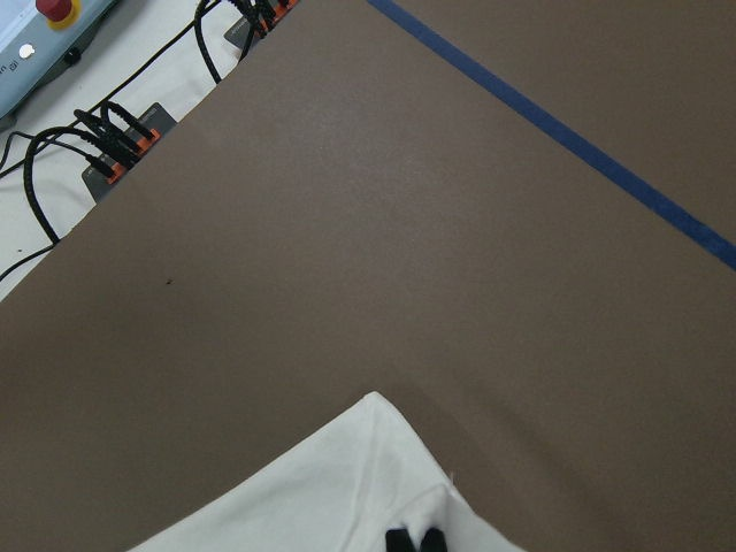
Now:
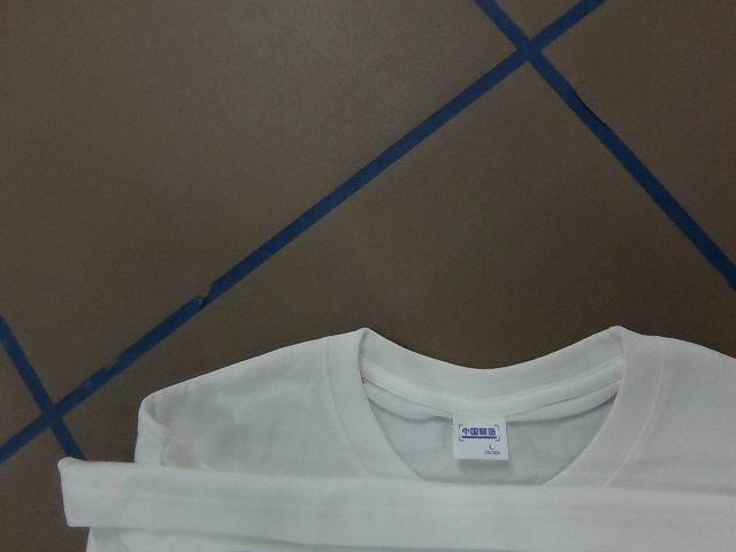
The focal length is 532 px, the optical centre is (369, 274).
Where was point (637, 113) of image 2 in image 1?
out of view
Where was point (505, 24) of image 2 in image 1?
out of view
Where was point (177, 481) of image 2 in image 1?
out of view
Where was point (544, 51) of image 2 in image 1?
out of view
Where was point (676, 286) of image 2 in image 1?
out of view
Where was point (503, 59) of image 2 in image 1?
out of view
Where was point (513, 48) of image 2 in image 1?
out of view
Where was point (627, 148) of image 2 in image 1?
out of view
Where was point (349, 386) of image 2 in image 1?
out of view
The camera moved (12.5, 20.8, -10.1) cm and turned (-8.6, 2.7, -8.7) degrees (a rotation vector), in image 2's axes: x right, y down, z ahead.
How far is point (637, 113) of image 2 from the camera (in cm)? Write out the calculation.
Match in image 1: out of view, so can't triangulate
Depth: about 32.5 cm
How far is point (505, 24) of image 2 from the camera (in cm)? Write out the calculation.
Match in image 1: out of view, so can't triangulate
Depth: about 34.5 cm
